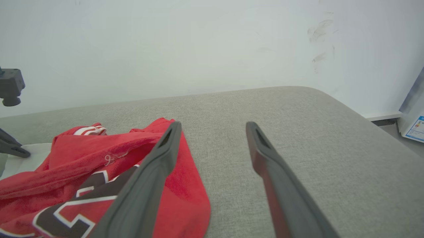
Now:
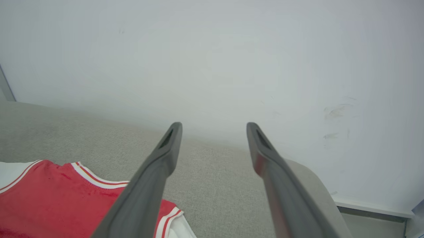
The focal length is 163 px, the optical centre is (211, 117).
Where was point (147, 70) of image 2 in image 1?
[119, 41]
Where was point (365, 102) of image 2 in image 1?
[342, 14]
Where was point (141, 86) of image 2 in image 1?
[118, 62]
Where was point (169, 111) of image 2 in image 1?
[156, 81]
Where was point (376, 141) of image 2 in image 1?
[359, 51]
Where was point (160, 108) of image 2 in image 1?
[146, 81]
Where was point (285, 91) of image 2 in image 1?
[267, 23]
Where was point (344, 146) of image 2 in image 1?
[332, 64]
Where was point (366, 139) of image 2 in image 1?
[350, 52]
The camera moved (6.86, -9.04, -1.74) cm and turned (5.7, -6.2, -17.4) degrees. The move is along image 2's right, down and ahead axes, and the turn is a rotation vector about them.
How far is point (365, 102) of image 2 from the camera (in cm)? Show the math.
In image 1: (342, 14)
Lens distortion: too large to triangulate
Depth by eye ≈ 49.1 cm
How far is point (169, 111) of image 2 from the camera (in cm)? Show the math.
In image 1: (156, 81)
Lens distortion: small
With the camera's turn undone = (156, 81) rotated by (-5.7, 6.2, 17.4) degrees = (186, 87)
Shift in y = 87 − 111 = -24 px
Pixels from centre = 87 − 117 = -30 px
Depth = (focal length × move down − pixels from centre × move ahead) ÷ shift = (163 × (-9.04) − (-30) × (-1.74)) ÷ (-24) = (-1473.52 − 52.2) ÷ (-24) = -1525.72 ÷ (-24) = 63.6 cm
